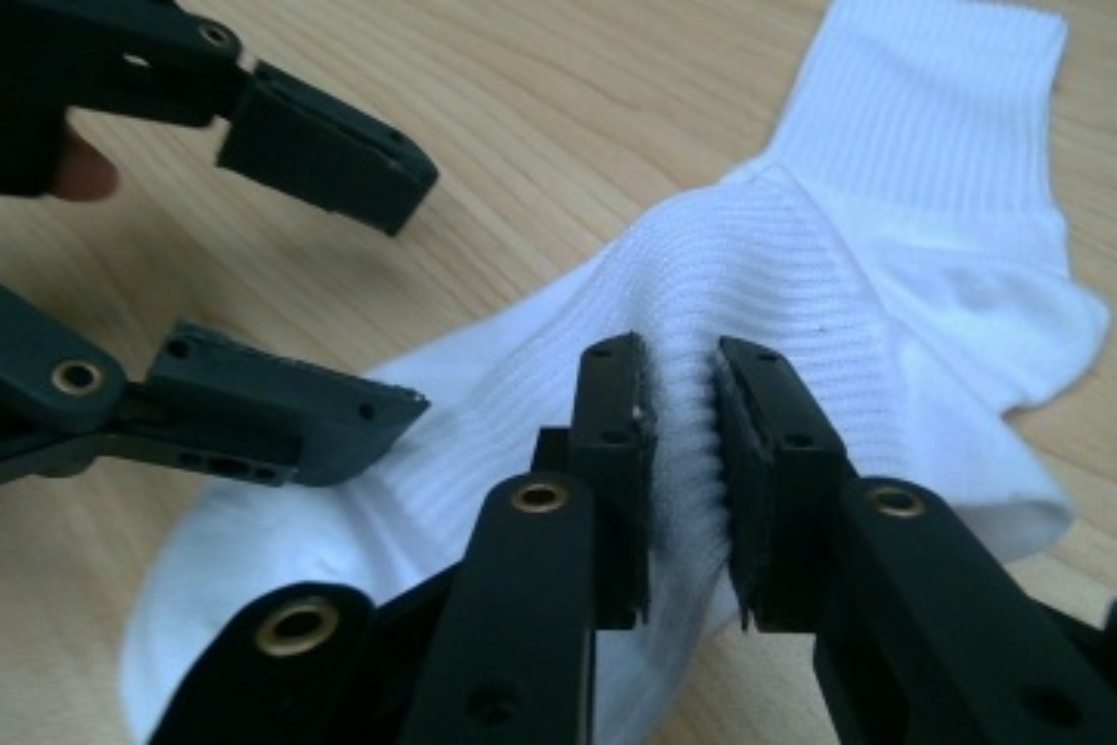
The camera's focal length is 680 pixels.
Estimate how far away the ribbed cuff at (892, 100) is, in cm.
19.5
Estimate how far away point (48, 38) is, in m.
0.109
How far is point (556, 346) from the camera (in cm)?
12.8
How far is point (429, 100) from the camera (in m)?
0.206
